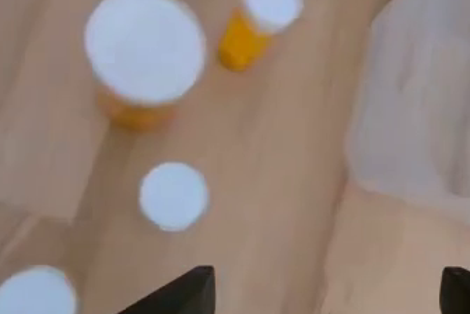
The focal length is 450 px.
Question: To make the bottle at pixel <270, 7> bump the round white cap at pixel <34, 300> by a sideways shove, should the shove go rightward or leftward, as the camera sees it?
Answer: Leftward

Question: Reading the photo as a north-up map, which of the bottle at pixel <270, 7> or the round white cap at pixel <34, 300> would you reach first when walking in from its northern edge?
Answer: The bottle

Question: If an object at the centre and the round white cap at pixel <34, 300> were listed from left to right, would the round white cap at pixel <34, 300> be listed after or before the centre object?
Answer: Before

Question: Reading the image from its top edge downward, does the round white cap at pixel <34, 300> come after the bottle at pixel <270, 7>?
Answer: Yes

